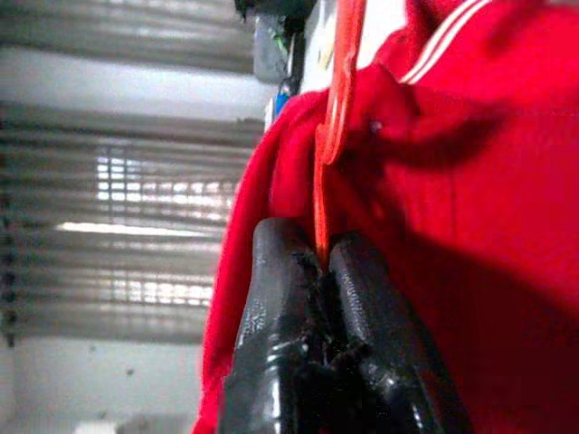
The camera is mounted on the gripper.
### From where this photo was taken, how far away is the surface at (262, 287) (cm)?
roughly 6.6 cm

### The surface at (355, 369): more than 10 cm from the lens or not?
nope

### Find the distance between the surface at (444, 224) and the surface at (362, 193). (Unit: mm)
roughly 24 mm

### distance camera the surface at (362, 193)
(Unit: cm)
roughly 10.7 cm

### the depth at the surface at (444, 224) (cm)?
roughly 10.1 cm

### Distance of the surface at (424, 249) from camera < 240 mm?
yep

